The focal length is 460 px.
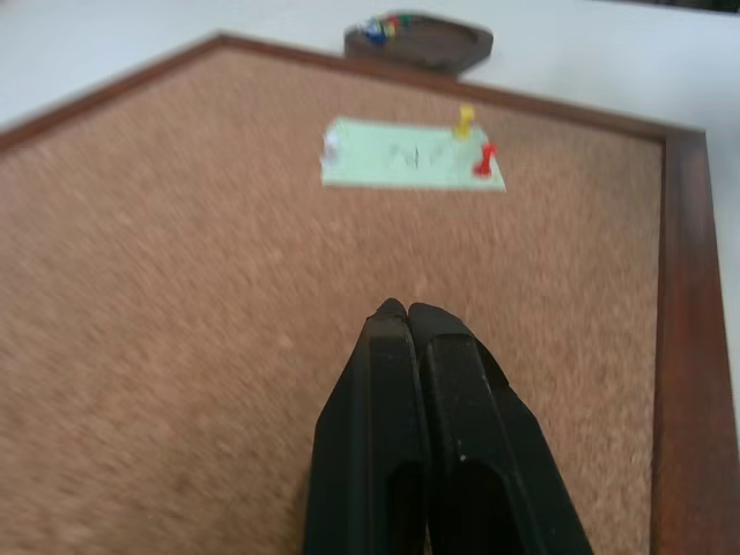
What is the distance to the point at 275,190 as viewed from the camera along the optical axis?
0.592 feet

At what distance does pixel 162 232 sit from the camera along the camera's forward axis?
16.0cm

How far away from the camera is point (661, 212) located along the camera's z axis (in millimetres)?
178

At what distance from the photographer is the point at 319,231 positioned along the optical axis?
16.3cm

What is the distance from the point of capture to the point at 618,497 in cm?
10.0

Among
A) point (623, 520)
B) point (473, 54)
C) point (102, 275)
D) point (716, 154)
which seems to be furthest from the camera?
point (473, 54)

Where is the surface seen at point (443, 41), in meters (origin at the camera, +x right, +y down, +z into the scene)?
(0.049, -0.161, 0.305)

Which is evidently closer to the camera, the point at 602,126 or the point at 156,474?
the point at 156,474

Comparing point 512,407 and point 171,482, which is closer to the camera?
point 512,407

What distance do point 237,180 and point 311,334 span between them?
0.086m

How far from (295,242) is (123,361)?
0.065 metres

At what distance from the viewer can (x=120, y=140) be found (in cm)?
20.6

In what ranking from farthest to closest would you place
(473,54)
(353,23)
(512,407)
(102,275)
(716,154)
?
(353,23), (473,54), (716,154), (102,275), (512,407)

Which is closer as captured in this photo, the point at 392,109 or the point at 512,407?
the point at 512,407

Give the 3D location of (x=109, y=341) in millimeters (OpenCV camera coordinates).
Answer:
(-74, 18, 126)

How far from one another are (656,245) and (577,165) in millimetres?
54

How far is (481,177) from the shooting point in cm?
19.1

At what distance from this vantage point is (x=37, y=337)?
0.126m

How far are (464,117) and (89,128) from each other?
179 millimetres

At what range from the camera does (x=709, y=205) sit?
179mm

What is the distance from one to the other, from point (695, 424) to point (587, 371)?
2.7 cm

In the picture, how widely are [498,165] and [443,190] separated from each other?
0.033 meters

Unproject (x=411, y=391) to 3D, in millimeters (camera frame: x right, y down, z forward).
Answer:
(6, 16, 66)
